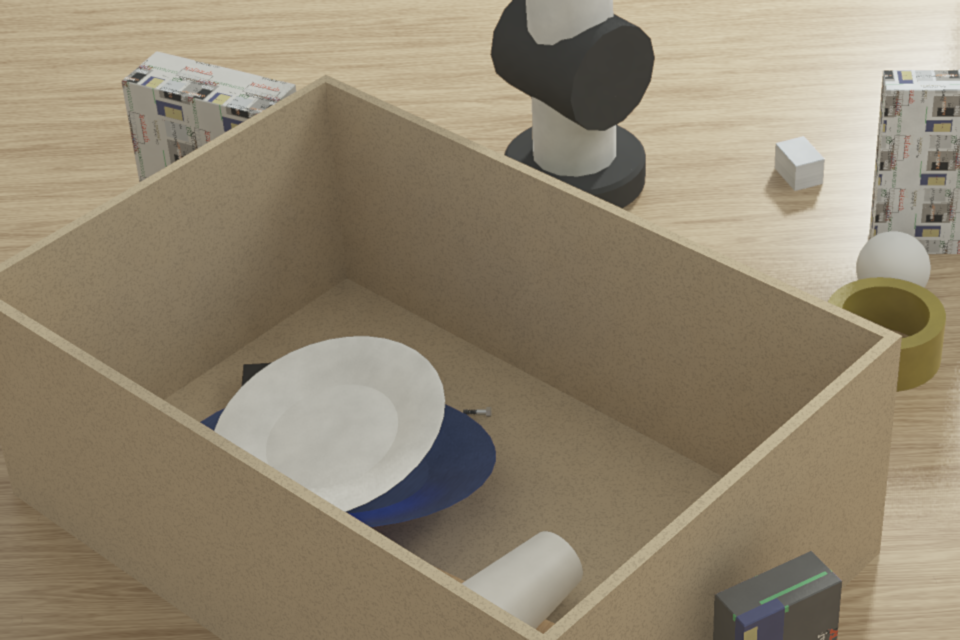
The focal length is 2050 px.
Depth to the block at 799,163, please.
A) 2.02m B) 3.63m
A)

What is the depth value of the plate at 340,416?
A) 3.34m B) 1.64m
B)

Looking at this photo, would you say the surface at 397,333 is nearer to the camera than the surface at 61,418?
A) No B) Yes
A)

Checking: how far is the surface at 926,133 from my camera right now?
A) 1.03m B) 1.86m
B)

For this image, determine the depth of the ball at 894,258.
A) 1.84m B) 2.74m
A)

